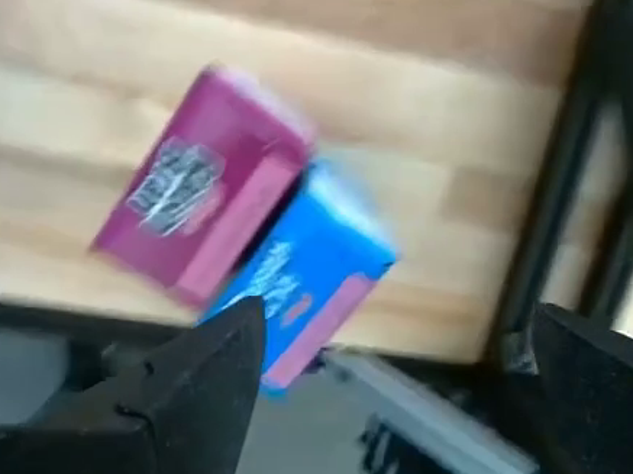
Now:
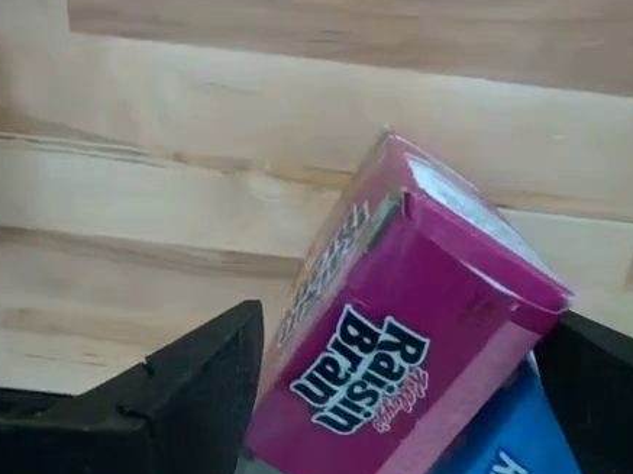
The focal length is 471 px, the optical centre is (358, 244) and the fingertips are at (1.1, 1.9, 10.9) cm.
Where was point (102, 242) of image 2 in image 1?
[2, 149]
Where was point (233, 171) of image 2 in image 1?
[126, 98]
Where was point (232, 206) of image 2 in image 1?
[122, 128]
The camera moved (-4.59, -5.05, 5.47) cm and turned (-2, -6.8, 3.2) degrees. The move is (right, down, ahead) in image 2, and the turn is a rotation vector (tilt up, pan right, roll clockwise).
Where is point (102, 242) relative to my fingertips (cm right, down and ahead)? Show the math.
Match in image 1: (2, 149)
Lens distortion: small
With the camera's turn undone = (2, 149) rotated by (2, 6.8, -3.2) degrees = (76, 157)
Shift in y = 157 − 242 = -85 px
Pixels from centre = 157 − 244 = -87 px
Depth = (focal length × move down − pixels from centre × move ahead) / shift = (471 × (-5.05) − (-87) × 5.47) / (-85) = (-2378.55 − (-475.89)) / (-85) = -1902.66 / (-85) = 22.4 cm
Right of the camera = (x − centre x) × depth / focal length = (102 − 358) × 22.4 / 471 = -12.2 cm
Down from the camera = (y − centre y) × depth / focal length = (242 − 244) × 22.4 / 471 = -0.1 cm
From the fingertips = (right, down, depth) − fingertips = (-12.2, -0.1, 22.4) − (1.1, 1.9, 10.9) = (-13.3, -2.0, 11.5) cm
Between the fingers? no
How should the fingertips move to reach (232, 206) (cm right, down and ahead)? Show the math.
Match in image 1: (122, 128)
Lens distortion: small
With the camera's turn undone = (122, 128) rotated by (2, 6.8, -3.2) degrees = (180, 128)
Shift in y = 128 − 206 = -78 px
Pixels from centre = 128 − 244 = -116 px
Depth = (focal length × move down − pixels from centre × move ahead) / shift = (471 × (-5.05) − (-116) × 5.47) / (-78) = (-2378.55 − (-634.52)) / (-78) = -1744.03 / (-78) = 22.4 cm
Right of the camera = (x − centre x) × depth / focal length = (232 − 358) × 22.4 / 471 = -6.0 cm
Down from the camera = (y − centre y) × depth / focal length = (206 − 244) × 22.4 / 471 = -1.8 cm
From the fingertips = (right, down, depth) − fingertips = (-6.0, -1.8, 22.4) − (1.1, 1.9, 10.9) = (-7.1, -3.7, 11.5) cm
Between the fingers? no
